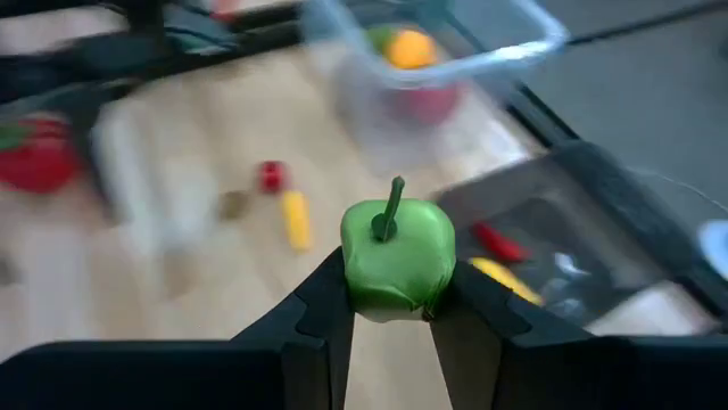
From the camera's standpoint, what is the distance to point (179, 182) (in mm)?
377

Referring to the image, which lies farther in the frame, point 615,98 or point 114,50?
point 615,98

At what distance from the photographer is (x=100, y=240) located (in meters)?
0.33

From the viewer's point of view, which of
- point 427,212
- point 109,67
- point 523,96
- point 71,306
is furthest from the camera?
point 523,96

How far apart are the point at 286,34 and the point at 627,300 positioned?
0.50 metres

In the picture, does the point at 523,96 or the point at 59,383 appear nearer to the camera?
the point at 59,383

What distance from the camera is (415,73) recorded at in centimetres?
27.0

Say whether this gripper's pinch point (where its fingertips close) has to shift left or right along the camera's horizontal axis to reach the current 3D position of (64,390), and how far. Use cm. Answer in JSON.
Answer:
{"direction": "left", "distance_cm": 3.8}

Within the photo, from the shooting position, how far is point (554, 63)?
202.9 cm

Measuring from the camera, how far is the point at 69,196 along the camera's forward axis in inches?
14.03

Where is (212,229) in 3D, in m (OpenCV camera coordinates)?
(-0.142, 0.025, 0.351)

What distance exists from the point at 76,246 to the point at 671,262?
0.52 metres

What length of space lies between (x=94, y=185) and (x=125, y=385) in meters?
0.23

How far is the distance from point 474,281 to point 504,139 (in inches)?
16.10

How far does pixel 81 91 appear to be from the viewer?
0.21 metres

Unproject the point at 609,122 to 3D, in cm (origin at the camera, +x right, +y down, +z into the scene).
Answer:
(121.0, -39.2, 179.2)

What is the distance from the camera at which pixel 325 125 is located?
0.44m

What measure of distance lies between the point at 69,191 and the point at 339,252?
1.264 feet

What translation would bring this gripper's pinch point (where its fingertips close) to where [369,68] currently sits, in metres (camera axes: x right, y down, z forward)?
(-0.005, -0.117, 0.164)

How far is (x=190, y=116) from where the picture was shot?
427 millimetres

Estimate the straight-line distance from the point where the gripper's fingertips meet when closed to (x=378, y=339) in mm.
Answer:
222

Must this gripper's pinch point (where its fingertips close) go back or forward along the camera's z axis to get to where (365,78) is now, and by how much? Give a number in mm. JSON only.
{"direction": "forward", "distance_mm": 189}

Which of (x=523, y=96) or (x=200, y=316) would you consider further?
(x=523, y=96)

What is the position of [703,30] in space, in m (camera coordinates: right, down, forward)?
(2.197, -1.106, 2.358)

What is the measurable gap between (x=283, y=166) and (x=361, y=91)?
12.7cm

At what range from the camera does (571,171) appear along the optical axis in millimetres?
363

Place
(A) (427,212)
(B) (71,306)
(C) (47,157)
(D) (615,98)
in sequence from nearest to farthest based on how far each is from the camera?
1. (A) (427,212)
2. (B) (71,306)
3. (C) (47,157)
4. (D) (615,98)
